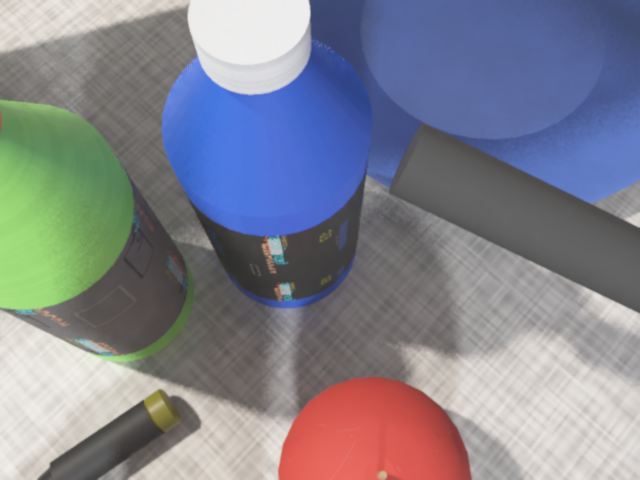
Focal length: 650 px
How do the bottle at (271, 148) and the spot at pixel (369, 92) compare, which is closer to the camera?
Answer:
bottle at (271, 148)
How far off is the spot at pixel (102, 412) from whoever took this picture? Answer in cm. Number only.
Answer:
29.3
How much farther off is the spot at pixel (117, 99) than the spot at pixel (218, 367)? Answer in cm. Number only.
Answer:
4.8
What distance separates the spot at pixel (487, 232) from the camera? Answer in cm. Number only.
Answer:
18.0
